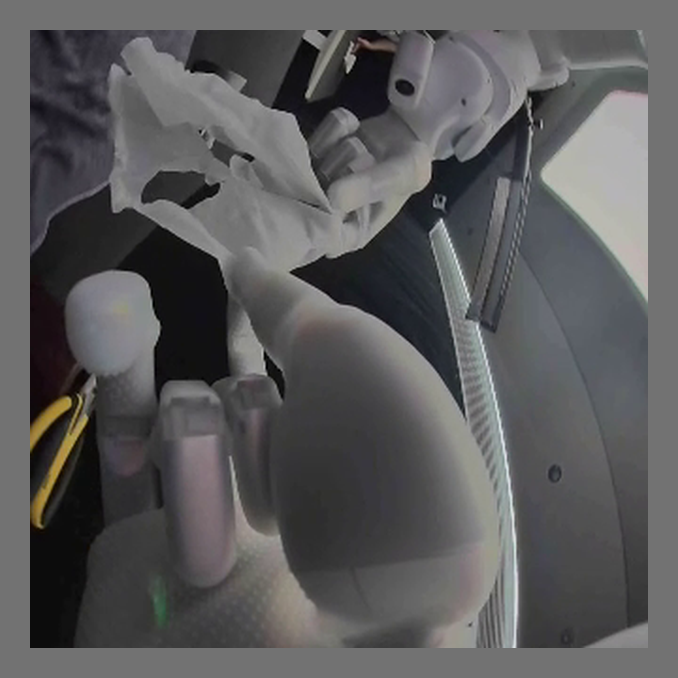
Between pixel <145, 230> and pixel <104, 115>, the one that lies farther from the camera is pixel <145, 230>.
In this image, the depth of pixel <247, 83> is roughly 36.3 centimetres.
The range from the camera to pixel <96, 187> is 16.8 centimetres.
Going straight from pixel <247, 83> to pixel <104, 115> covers 31.8 centimetres.
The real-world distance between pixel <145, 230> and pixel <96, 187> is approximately 16.0 centimetres.
